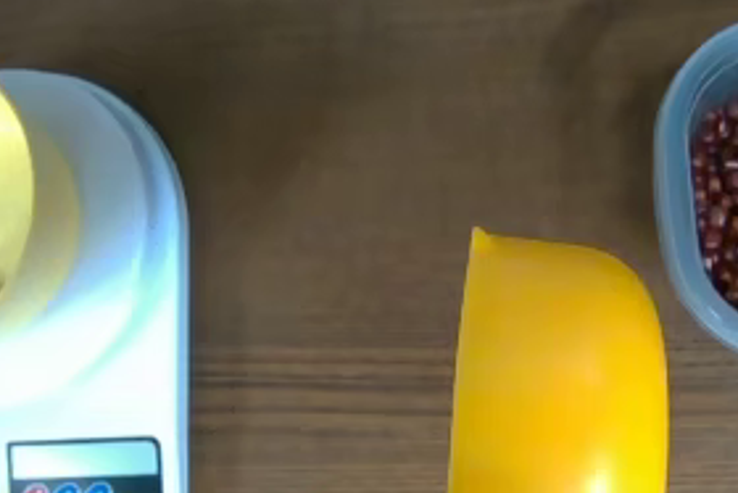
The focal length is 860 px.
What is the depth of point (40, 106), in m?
0.356
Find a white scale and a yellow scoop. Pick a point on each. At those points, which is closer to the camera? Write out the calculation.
White scale: at (14, 441), depth ≈ 35.2 cm
Yellow scoop: at (560, 404), depth ≈ 11.1 cm
Depths: 11.1 < 35.2
Answer: yellow scoop
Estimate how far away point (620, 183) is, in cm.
35.8
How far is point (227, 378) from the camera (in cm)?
36.7
